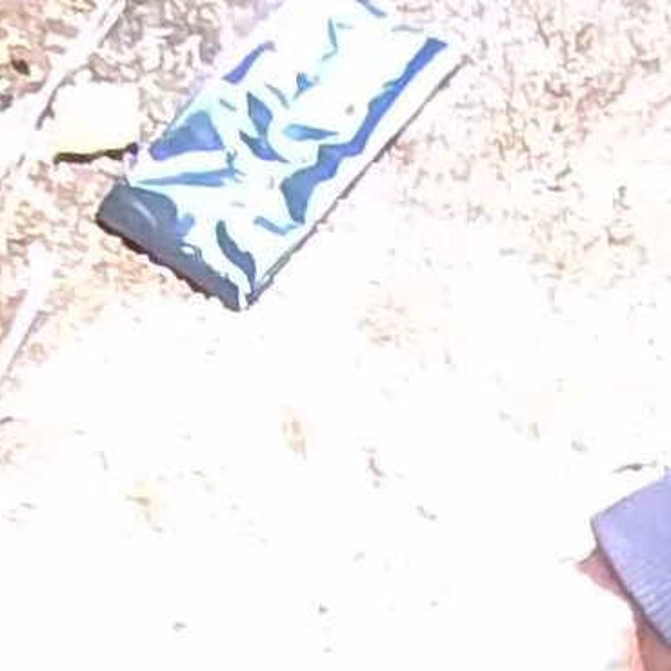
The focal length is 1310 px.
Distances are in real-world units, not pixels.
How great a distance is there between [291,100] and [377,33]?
51 mm

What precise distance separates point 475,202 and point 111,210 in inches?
5.73

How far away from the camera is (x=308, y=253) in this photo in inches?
20.46

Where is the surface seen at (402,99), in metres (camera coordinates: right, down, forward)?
(0.028, -0.098, 0.547)

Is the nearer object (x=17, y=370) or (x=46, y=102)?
(x=17, y=370)

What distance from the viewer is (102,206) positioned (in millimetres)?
530

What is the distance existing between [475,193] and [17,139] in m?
0.189

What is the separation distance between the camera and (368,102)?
54.4 centimetres

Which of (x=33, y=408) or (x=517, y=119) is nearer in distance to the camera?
(x=33, y=408)

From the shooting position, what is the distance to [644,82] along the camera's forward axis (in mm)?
555

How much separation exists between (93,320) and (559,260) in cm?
18.5

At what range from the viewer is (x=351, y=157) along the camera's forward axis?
0.536 meters

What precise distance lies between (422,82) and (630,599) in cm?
27.0

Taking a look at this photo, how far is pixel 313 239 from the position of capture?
1.710ft

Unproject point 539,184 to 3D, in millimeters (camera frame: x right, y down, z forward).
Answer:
(83, -62, 535)

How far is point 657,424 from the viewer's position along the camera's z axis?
490 millimetres

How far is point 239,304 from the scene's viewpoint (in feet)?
1.683

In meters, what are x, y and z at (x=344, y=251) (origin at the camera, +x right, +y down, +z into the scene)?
(0.004, -0.033, 0.520)

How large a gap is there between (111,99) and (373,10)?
0.388 ft

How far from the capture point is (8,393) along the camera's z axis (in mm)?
500

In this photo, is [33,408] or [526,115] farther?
[526,115]
